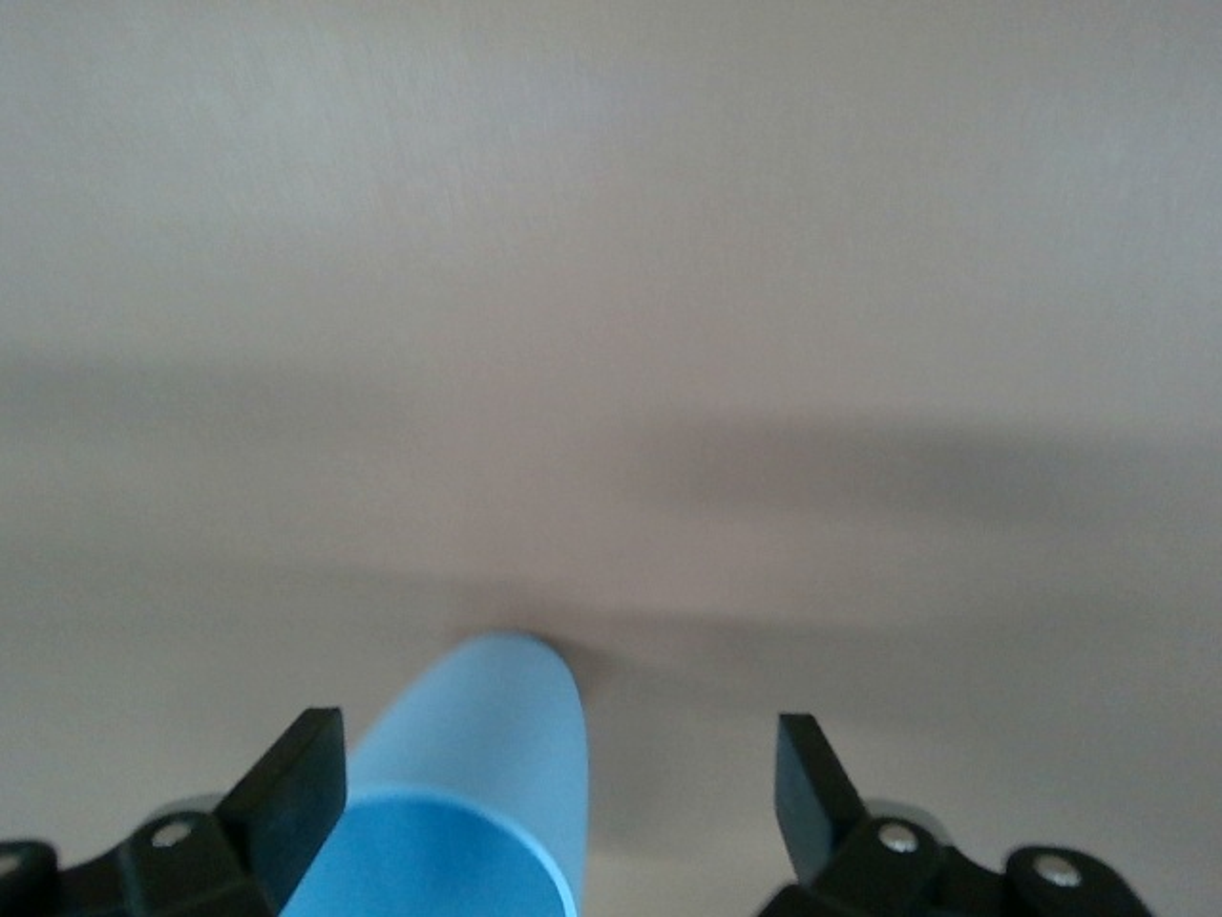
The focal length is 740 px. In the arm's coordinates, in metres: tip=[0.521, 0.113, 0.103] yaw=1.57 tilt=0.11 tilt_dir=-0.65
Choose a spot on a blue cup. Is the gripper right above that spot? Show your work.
Blue cup: at (506, 784)
Where the gripper would land: (603, 566)
Offset right in the picture ≈ -0.018 m
Offset up in the picture ≈ -0.026 m
Picture right, in the arm's axes = (cos(yaw), sin(yaw)) = (cos(1.57), sin(1.57)) = (0.001, 1.000)
Picture up, in the arm's axes = (-sin(yaw), cos(yaw)) = (-1.000, 0.001)
Move = offset right * picture right + offset up * picture up = -0.018 * (0.001, 1.000) + (-0.026) * (-1.000, 0.001) = (0.026, -0.018) m
New position = tip + move = (0.521, 0.113) + (0.026, -0.018) = (0.547, 0.095) m
Length of the move = sqrt(0.026^2 + (-0.018)^2) = 0.032 m
Lined up (within 0.02 m)? 0.032 >= 0.02, so no
